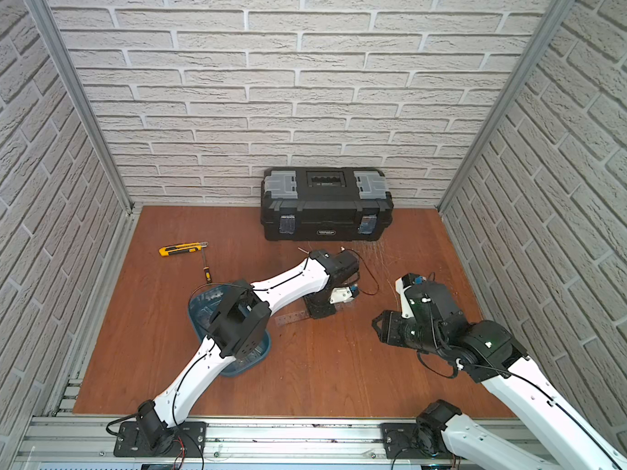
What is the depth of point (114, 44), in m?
0.840
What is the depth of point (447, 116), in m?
0.992
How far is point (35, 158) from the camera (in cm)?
76.8
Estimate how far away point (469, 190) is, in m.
1.116
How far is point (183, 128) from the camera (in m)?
1.028
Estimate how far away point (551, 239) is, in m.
0.785
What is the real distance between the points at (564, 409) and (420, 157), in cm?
84.5
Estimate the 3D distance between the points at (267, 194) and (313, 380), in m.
0.544
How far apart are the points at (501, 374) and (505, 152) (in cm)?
74.9
